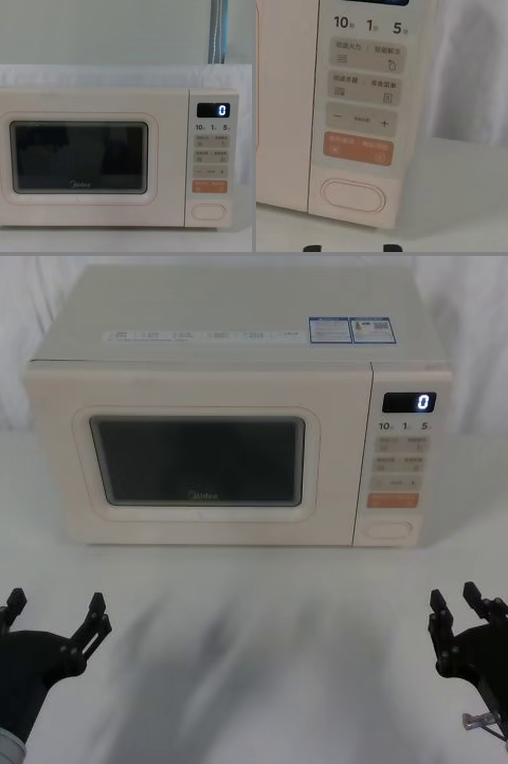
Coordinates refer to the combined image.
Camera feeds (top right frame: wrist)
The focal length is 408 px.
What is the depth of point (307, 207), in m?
0.38
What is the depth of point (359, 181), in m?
0.35
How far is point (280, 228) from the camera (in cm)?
37.6
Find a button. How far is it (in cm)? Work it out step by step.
Location: (354, 194)
Endpoints: (321, 190), (385, 201)
Size in the image = sqrt((385 - 321)^2 + (201 - 190)^2) = 65 px
Actual size: about 5.7 cm
Depth = focal length * actual size / size in the image = 408 * 5.7 / 65 = 35.8 cm
